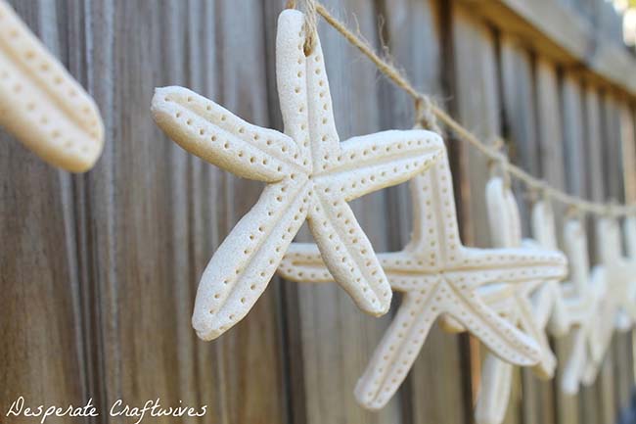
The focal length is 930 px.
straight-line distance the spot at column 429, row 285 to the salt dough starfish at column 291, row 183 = 0.103 m.
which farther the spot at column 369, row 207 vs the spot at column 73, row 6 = The spot at column 369, row 207.
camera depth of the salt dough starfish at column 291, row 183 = 0.298 m.
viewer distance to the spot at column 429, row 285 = 0.377 m.
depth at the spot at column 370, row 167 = 0.318 m.
